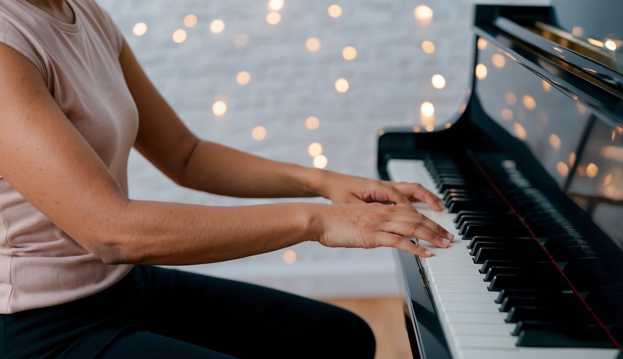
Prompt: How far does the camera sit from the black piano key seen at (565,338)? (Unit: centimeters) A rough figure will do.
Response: 84

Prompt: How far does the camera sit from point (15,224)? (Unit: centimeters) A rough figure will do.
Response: 97

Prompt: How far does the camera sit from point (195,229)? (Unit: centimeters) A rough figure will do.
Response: 92

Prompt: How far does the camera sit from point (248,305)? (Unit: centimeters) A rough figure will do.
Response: 116

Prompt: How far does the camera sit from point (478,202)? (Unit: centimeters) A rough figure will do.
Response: 116

